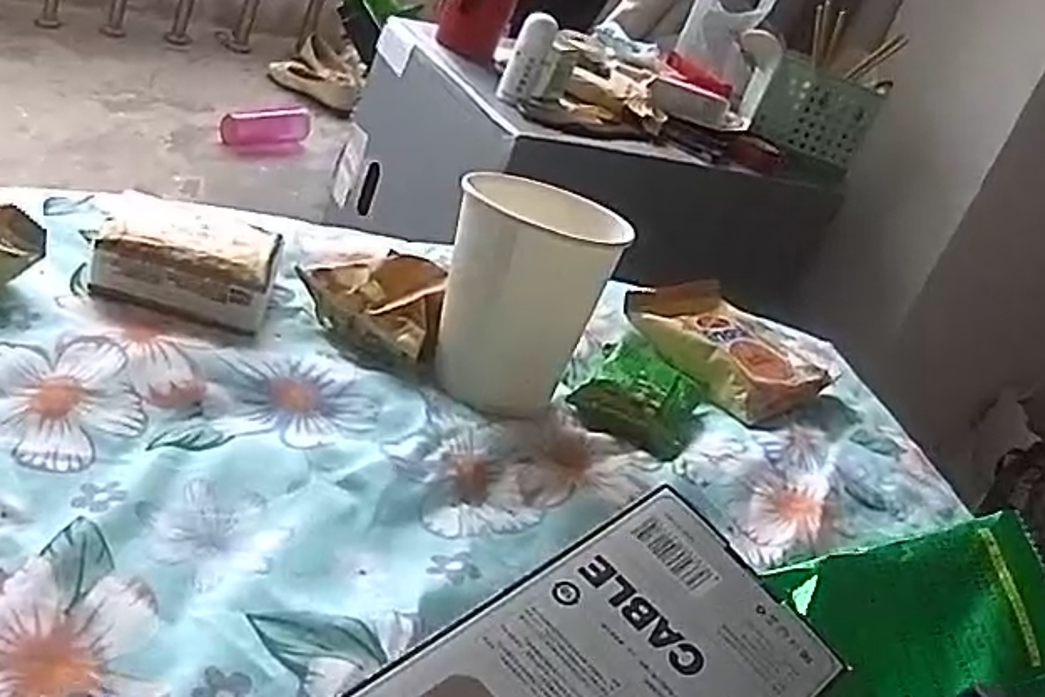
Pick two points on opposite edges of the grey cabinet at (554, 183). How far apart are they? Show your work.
True span ≈ 64.8 cm
Edge pixels: (356, 112), (803, 273)
Apparent span = √((803 − 356)² + (273 − 112)²) = 475 px
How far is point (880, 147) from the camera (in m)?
1.443
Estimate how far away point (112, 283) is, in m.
0.384
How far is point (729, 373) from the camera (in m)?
0.506
